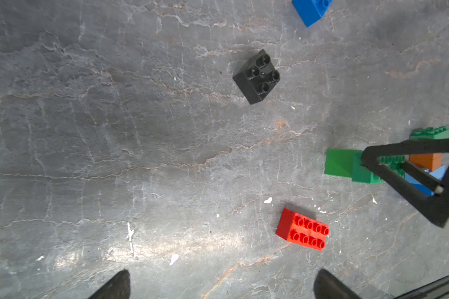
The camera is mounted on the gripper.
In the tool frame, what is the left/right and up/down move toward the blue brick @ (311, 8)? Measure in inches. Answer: 3.7 in to the right, then 5.5 in up
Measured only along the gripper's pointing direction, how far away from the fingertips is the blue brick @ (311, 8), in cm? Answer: 18.8 cm
